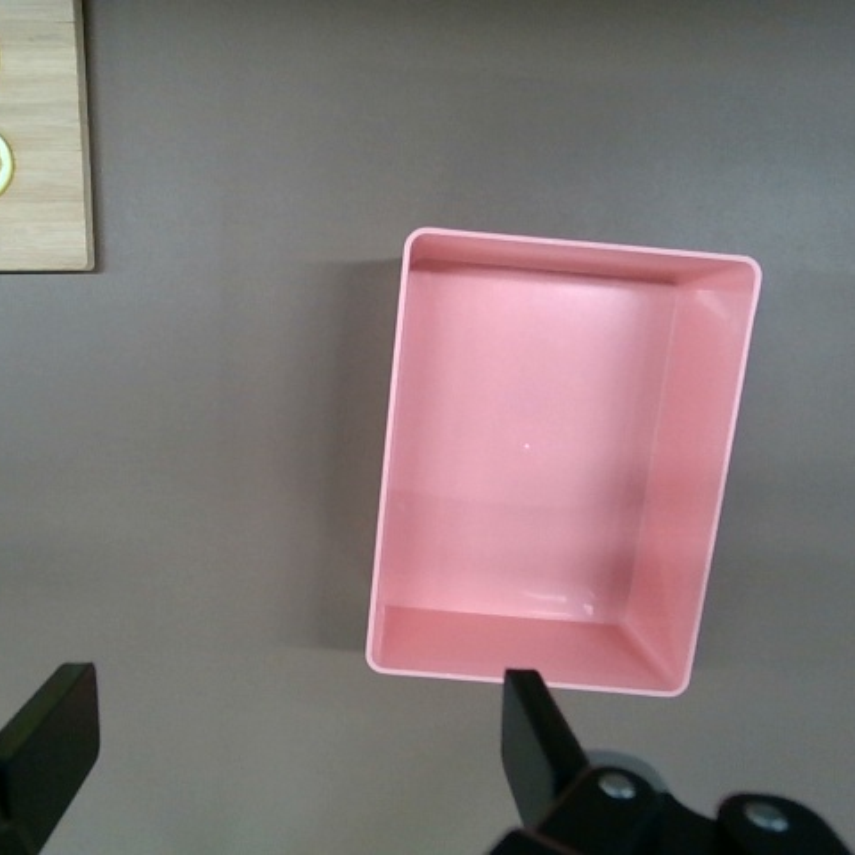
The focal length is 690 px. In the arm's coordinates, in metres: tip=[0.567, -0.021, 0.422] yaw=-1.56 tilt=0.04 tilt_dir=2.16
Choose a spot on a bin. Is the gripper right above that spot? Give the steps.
Bin: at (579, 248)
Going straight down, the gripper lands at: (350, 432)
Offset right in the picture ≈ 0.162 m
Offset up in the picture ≈ 0.139 m
Picture right, in the arm's axes = (cos(yaw), sin(yaw)) = (cos(-1.56), sin(-1.56)) = (0.011, -1.000)
Picture up, in the arm's axes = (-sin(yaw), cos(yaw)) = (1.000, 0.011)
Move = offset right × picture right + offset up × picture up = 0.162 × (0.011, -1.000) + 0.139 × (1.000, 0.011) = (0.141, -0.160) m
Target = tip + move = (0.567, -0.021) + (0.141, -0.160) = (0.708, -0.181) m
Distance to move = √(0.141² + (-0.160)²) = 0.213 m
Lined up (within 0.02 m)? 0.213 ≥ 0.02, so no
